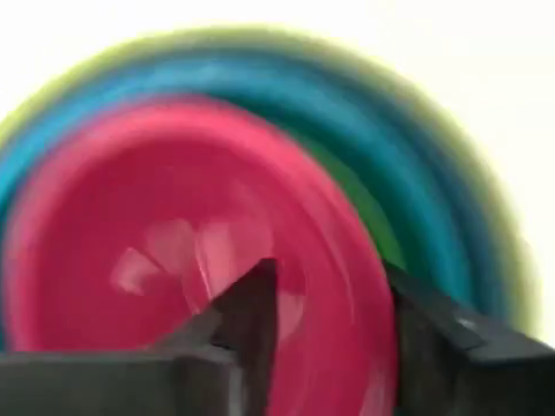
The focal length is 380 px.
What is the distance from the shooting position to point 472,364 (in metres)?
0.054

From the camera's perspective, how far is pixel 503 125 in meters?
0.162

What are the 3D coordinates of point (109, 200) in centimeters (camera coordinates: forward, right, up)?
(10.9, -4.9, 0.2)

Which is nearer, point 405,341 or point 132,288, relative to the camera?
point 405,341

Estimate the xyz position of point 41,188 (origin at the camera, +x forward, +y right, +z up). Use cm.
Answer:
(10.1, -6.3, 0.5)

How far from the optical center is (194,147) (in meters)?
0.101

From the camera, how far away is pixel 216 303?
0.249ft

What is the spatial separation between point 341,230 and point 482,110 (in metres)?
0.118

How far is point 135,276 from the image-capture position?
4.67 inches

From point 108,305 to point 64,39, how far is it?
5.80 inches

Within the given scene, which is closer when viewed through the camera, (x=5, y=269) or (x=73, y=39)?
(x=5, y=269)

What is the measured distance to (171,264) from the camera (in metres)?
0.121

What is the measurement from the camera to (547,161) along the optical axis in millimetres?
159

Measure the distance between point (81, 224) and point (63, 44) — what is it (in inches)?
5.09

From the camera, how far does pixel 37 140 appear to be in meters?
0.105

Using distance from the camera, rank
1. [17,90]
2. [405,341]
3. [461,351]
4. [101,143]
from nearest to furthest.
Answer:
[461,351]
[405,341]
[101,143]
[17,90]

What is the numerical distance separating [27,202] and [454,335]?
108mm

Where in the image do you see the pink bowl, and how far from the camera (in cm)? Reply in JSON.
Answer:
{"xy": [158, 220], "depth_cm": 11.7}
